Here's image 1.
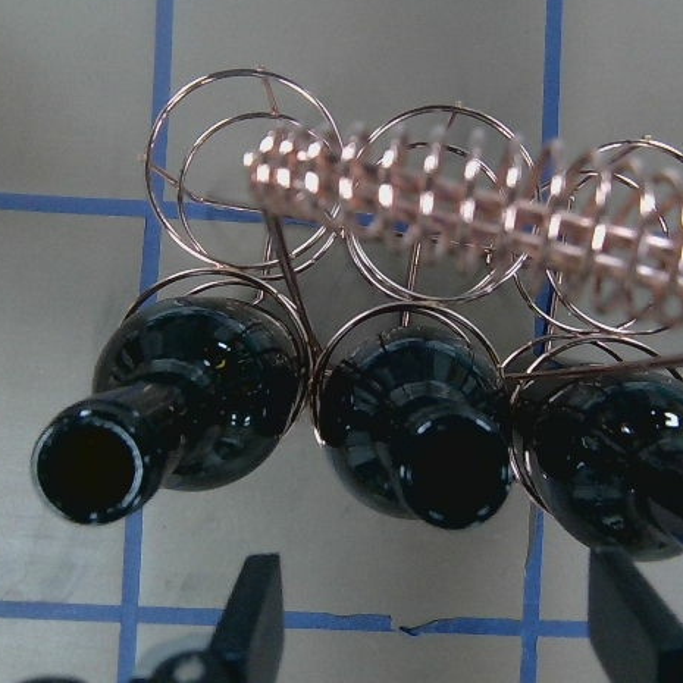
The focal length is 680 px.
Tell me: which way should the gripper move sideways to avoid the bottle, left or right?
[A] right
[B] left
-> [A]
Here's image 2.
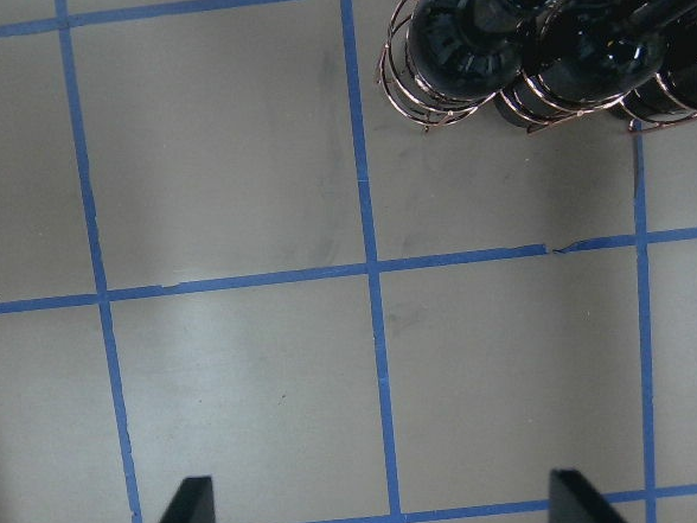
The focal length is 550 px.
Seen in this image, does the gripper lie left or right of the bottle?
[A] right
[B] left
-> [B]
